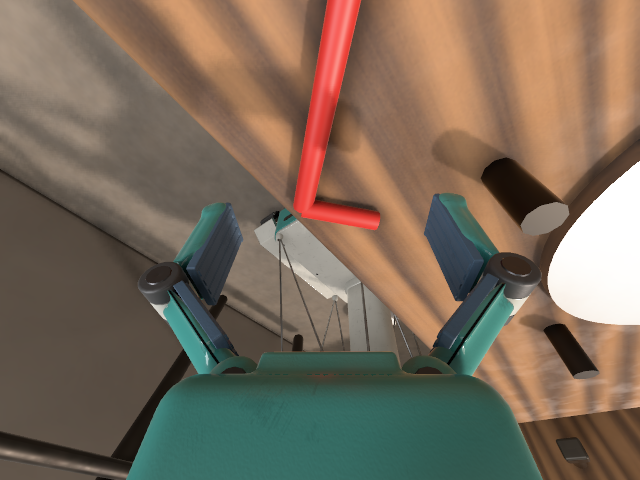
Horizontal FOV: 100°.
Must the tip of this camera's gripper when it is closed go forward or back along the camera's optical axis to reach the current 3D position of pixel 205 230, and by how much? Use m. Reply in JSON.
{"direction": "back", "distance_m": 0.022}

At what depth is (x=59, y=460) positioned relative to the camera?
53.2cm

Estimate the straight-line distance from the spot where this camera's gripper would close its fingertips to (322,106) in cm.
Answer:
5.7

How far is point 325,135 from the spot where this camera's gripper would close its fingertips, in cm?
4.8

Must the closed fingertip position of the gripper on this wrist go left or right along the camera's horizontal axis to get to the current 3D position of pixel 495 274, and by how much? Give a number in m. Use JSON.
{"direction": "right", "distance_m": 0.052}

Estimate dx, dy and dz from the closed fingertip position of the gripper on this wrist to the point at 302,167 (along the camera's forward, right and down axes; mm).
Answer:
(27, -16, -33)

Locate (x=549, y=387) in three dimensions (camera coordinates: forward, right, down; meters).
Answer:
(0.414, 0.357, 0.229)

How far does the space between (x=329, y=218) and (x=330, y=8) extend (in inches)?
4.38

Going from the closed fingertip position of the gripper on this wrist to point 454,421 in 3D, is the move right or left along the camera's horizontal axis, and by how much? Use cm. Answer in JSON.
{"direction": "right", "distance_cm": 1.8}

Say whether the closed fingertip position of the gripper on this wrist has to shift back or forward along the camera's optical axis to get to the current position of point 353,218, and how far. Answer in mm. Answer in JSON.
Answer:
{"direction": "forward", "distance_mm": 51}

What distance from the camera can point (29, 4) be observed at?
72.1 cm

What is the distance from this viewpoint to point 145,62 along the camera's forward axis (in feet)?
0.455

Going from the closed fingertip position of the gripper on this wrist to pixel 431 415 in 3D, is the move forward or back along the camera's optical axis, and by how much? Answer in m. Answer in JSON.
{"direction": "back", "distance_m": 0.089}

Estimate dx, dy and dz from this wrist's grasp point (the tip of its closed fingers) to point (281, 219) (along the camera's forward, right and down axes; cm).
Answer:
(87.0, -15.1, -6.6)

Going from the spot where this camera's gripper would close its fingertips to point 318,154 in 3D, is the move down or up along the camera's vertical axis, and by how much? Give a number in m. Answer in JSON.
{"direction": "up", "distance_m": 0.038}

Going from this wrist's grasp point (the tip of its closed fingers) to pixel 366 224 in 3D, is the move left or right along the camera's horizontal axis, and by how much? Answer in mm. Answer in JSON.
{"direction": "right", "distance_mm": 28}

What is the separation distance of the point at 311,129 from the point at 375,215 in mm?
75

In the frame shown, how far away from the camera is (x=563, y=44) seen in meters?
0.129

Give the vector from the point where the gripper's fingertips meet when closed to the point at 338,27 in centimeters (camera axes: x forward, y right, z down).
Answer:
(-2.1, 0.3, -8.0)
